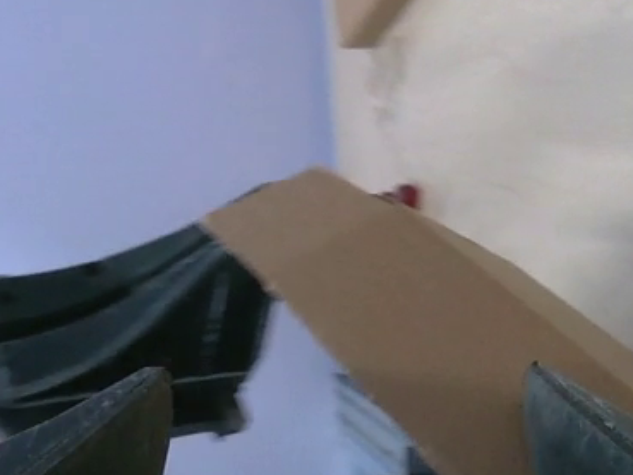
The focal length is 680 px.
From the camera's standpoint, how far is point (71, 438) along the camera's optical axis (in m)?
0.100

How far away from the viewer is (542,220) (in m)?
0.422

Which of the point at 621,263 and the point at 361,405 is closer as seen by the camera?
the point at 621,263

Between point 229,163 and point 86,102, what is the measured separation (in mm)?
155

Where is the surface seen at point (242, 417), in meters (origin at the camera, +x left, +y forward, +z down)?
(0.031, 0.279, 0.075)

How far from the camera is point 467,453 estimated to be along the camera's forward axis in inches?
5.53

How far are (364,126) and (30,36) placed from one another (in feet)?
1.103

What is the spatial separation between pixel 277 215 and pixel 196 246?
0.191ft

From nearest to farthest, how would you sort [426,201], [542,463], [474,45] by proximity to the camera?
[542,463] < [474,45] < [426,201]

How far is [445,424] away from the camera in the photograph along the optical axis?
0.146 meters

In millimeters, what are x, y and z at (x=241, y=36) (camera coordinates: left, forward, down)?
(80, 749, -213)

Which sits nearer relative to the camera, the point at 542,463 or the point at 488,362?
the point at 542,463

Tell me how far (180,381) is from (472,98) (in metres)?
0.316

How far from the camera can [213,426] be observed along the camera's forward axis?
0.275m

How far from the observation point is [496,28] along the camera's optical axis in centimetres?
45.1

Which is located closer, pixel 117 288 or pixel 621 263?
pixel 117 288

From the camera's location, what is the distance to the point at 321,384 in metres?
0.805

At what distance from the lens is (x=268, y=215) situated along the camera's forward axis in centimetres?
20.3

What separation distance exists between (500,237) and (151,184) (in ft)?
1.314

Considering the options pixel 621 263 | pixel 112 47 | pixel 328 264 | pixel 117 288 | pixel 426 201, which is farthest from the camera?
pixel 112 47

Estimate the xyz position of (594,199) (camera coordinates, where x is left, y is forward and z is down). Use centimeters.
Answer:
(-15.7, 37.6, -2.1)

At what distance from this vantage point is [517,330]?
166 mm
